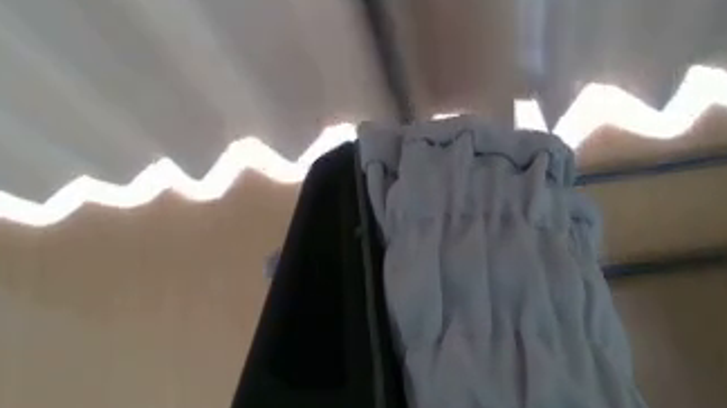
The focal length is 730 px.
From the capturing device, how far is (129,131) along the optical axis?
1176 millimetres

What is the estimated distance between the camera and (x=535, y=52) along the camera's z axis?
1048 mm

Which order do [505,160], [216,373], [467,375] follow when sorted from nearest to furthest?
[467,375] < [505,160] < [216,373]

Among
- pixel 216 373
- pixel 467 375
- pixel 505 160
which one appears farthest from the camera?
pixel 216 373

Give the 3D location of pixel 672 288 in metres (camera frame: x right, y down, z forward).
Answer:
(0.478, 0.130, 1.175)

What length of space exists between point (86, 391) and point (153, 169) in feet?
1.40

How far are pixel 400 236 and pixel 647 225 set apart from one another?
47.32 inches

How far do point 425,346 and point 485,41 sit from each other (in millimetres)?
994

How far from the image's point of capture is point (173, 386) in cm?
130.0

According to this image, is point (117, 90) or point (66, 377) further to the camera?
point (66, 377)

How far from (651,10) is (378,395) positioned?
1009 millimetres

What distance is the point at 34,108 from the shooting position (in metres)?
1.06

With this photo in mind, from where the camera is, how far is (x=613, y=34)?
1.04 m

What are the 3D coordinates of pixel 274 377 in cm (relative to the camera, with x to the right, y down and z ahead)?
(-1.1, 2.1, 8.9)

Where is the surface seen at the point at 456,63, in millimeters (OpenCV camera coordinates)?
(137, -211, 1111)

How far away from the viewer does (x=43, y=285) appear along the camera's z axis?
1416 mm

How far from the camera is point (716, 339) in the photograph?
113.9cm

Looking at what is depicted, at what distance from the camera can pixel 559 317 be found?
3.61 inches

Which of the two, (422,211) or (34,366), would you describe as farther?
(34,366)

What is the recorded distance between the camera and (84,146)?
1.21 m

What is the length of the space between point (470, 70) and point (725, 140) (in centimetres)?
44.7

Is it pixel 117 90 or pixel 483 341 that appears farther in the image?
pixel 117 90

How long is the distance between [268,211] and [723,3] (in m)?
0.79
